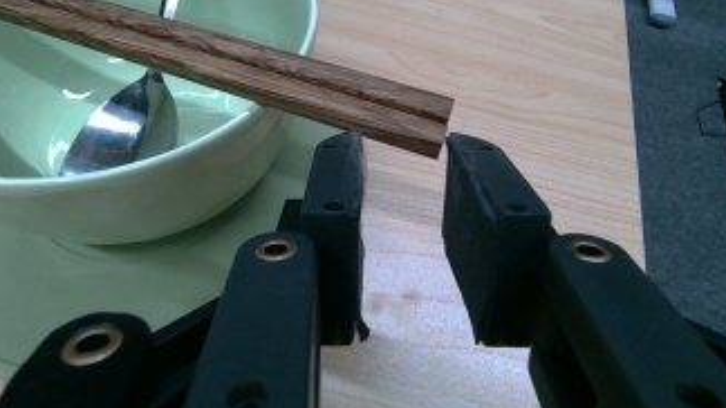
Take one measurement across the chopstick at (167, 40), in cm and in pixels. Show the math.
True span: about 1.3 cm
Endpoints: (159, 68), (173, 21)
Span in pixels = sqrt((173 - 159)^2 + (68 - 21)^2) = 49 px
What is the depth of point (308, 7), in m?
0.141
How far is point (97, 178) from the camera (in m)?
0.098
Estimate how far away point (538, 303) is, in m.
0.076
